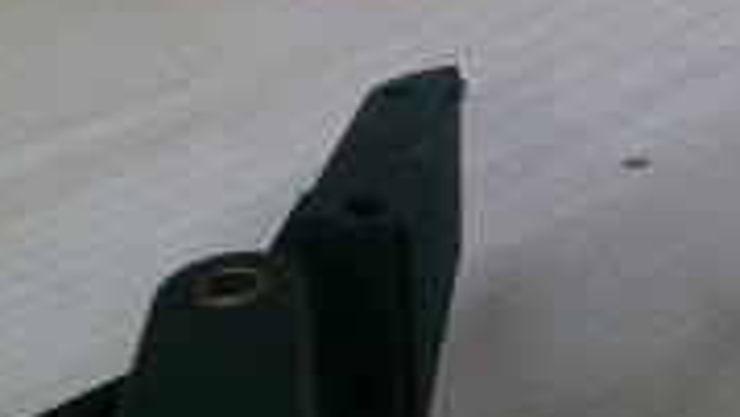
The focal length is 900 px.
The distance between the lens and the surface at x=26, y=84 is 14.9 centimeters.
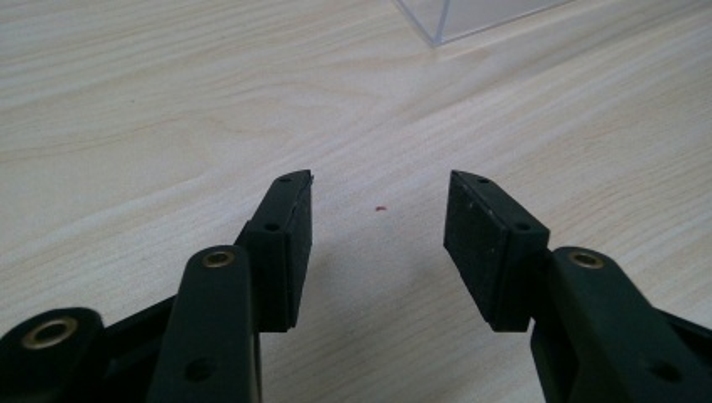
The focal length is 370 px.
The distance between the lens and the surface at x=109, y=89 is 15.1 centimeters.
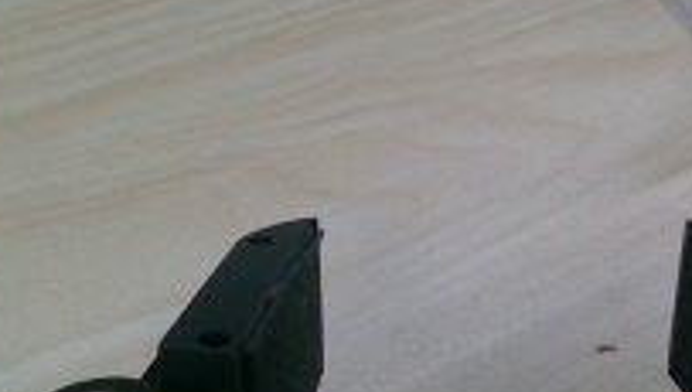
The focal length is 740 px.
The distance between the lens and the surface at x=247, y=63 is 17.8 centimeters.
